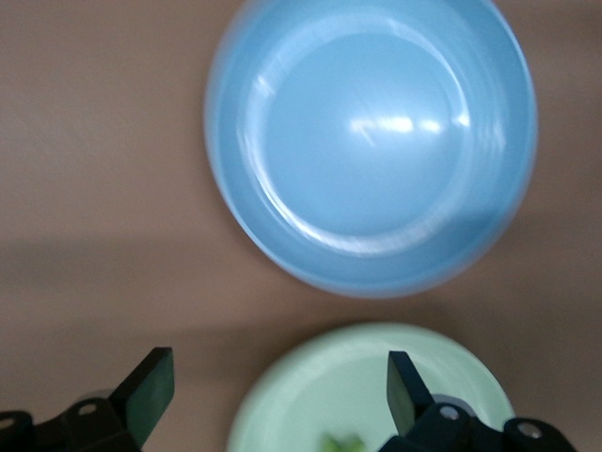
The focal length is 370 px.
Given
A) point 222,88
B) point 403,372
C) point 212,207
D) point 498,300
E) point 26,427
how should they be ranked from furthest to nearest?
1. point 498,300
2. point 212,207
3. point 222,88
4. point 403,372
5. point 26,427

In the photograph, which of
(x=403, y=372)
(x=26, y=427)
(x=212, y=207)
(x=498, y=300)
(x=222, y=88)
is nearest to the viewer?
(x=26, y=427)

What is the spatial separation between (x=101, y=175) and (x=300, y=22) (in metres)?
0.15

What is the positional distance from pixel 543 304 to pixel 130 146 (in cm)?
30.4

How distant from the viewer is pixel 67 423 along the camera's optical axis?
9.8cm

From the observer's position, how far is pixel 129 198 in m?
0.23

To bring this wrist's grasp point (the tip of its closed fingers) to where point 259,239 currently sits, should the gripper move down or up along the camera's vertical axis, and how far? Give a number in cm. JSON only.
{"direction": "up", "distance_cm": 5.6}

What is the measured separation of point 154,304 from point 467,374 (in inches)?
8.47

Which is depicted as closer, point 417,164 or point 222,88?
point 222,88

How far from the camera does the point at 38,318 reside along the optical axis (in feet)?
0.77

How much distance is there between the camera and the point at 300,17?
0.22 metres

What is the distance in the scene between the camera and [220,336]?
0.810ft

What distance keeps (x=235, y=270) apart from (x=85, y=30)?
17.0 cm

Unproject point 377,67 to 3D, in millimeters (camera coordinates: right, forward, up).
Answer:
(45, 224, 100)

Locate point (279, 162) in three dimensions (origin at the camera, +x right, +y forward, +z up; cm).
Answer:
(-1.5, 22.6, 4.2)

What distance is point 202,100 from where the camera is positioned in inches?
8.86

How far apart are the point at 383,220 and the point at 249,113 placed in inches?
4.28

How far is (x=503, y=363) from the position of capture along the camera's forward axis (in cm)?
26.7

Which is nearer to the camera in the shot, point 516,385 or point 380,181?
point 380,181

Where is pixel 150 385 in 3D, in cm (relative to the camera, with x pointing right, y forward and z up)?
(-5.4, 12.8, -5.5)

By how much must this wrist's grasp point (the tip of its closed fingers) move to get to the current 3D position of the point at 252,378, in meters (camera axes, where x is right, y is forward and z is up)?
(-0.025, 0.088, -0.041)

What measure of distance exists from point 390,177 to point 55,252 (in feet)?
0.72

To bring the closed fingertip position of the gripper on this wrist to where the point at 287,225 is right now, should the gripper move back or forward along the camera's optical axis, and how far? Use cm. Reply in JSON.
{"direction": "forward", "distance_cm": 6.8}

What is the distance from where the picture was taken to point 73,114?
0.22 m

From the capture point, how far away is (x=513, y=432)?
95 mm

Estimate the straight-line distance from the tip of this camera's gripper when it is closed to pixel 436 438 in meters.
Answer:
0.09

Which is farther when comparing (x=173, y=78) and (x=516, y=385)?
(x=516, y=385)
